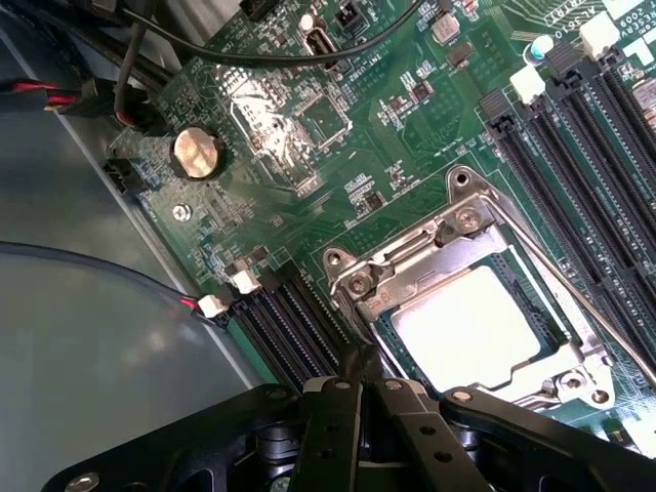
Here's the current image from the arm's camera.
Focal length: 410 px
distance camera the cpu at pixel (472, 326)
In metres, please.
0.146 metres from the camera.
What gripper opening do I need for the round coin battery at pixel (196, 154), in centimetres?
Around 2.1 centimetres across.
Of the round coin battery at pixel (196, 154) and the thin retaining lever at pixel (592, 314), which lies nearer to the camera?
The nearer one is the thin retaining lever.
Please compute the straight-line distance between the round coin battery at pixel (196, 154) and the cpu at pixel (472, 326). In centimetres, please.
Around 12.5 centimetres, point to point.
